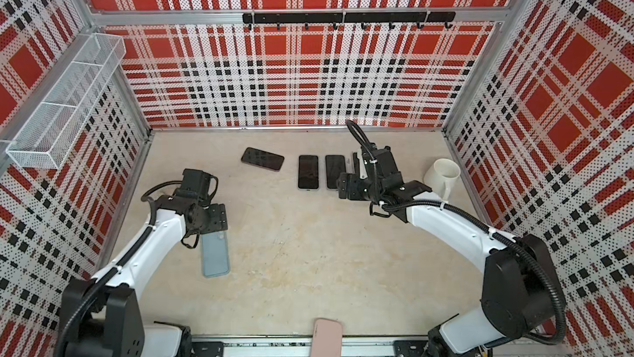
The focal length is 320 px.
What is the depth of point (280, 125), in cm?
130.2
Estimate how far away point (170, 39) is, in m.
0.99
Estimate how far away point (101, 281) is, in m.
0.44
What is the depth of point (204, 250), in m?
0.92
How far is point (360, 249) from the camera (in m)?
0.94
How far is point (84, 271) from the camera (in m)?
0.90
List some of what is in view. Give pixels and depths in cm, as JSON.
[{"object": "white wire mesh basket", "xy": [58, 121], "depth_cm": 72.8}, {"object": "pink phone case", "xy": [326, 342], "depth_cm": 75.9}]
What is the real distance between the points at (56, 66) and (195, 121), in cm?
52.7
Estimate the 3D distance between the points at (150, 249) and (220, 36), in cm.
70.5
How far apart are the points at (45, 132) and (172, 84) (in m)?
0.48
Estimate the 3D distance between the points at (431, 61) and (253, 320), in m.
0.96
